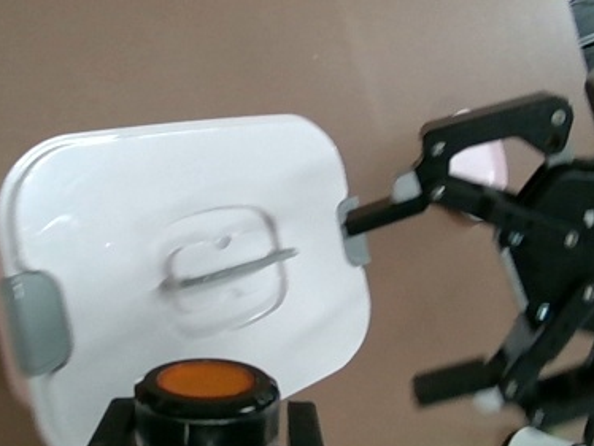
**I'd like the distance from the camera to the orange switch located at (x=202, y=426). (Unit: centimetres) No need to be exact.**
approximately 13cm

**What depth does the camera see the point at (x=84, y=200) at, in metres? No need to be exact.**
approximately 0.41m

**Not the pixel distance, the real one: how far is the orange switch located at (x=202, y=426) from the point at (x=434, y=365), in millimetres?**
approximately 825mm

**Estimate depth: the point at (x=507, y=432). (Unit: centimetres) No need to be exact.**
approximately 103cm

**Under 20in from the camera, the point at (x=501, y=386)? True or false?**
true

